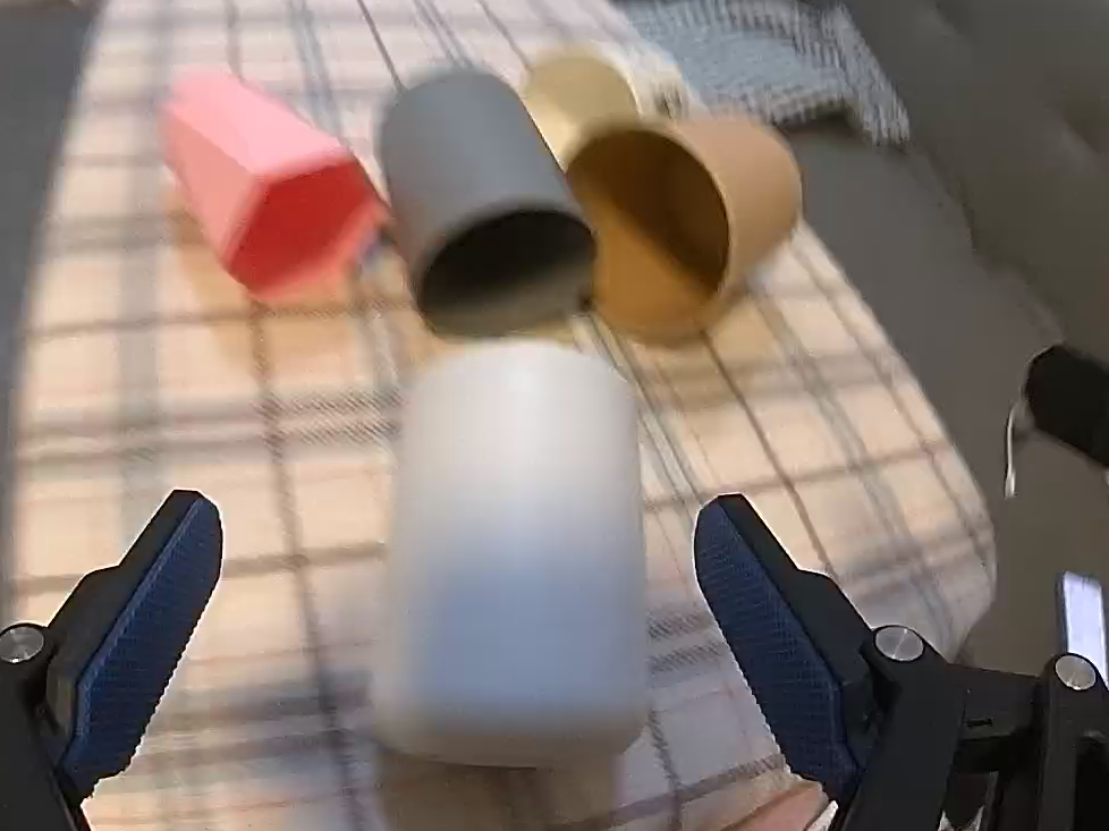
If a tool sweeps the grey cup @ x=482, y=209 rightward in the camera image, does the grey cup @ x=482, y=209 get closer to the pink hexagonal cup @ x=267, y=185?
No
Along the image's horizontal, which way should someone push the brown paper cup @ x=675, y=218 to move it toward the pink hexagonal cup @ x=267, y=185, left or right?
Left
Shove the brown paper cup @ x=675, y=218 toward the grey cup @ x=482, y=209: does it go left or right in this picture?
Left
